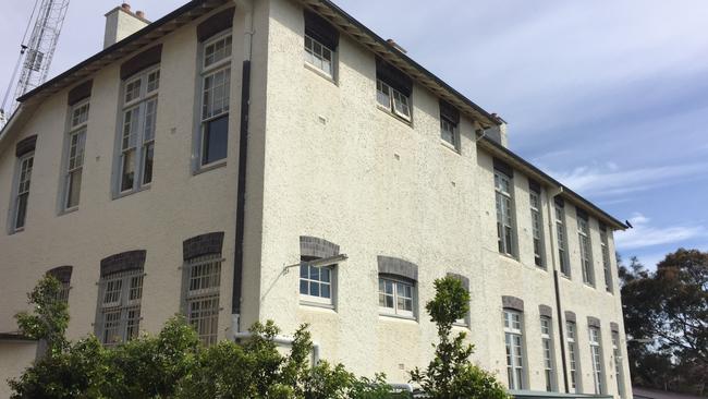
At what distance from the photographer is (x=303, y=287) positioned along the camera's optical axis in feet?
38.3

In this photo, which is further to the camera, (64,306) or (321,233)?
(321,233)

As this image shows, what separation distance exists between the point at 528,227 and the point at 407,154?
7.81m

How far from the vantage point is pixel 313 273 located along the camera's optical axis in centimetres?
1195

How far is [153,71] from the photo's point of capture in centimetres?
1439

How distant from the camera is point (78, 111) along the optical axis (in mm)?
16172

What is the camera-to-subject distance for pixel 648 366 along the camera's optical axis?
43.6m

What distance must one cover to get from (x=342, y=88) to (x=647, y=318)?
3624 centimetres

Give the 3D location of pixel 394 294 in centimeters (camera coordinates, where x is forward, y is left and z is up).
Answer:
(1381, -86, -200)

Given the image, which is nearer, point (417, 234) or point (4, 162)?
point (417, 234)

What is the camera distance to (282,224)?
1127 centimetres

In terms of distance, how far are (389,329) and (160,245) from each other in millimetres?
4790

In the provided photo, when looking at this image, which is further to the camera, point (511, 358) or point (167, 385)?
point (511, 358)

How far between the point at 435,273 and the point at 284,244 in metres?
4.87

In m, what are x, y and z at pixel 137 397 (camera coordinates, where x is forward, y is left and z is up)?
(8.77, 2.88, -2.63)

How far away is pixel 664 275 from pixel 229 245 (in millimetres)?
37708

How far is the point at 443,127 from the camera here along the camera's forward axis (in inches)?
672

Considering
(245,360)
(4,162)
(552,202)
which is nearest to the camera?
(245,360)

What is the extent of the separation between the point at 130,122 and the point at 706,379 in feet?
130

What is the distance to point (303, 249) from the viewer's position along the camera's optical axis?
11.6 m

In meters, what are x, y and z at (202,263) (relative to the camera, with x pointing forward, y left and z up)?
(11.86, 2.74, -1.15)

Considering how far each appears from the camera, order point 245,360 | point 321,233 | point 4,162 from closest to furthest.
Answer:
point 245,360, point 321,233, point 4,162

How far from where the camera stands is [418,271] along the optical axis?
14.4m
